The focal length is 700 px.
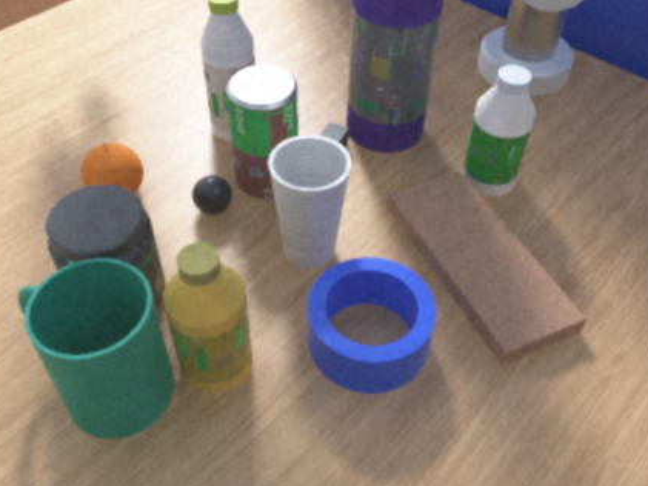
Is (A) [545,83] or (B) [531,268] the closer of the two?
(B) [531,268]

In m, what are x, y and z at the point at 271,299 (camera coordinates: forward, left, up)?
(0.632, 0.047, -0.051)

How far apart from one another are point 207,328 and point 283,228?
0.498 feet

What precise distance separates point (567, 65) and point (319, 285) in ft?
1.488

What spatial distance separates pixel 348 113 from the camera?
2.514 ft

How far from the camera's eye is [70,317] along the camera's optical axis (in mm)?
536

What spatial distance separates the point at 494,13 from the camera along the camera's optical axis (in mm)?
980

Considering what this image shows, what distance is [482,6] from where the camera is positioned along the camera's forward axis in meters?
0.988

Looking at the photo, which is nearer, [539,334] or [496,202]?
[539,334]

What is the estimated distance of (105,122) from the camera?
793 mm

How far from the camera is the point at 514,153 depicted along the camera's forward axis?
68.3 cm

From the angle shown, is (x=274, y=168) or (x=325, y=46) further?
(x=325, y=46)

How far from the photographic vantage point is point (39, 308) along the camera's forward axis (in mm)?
496

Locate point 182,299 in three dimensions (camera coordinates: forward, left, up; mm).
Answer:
(497, 100, -40)

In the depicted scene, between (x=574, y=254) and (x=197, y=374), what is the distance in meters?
0.374

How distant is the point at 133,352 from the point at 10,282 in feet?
0.750

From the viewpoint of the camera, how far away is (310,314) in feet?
1.847
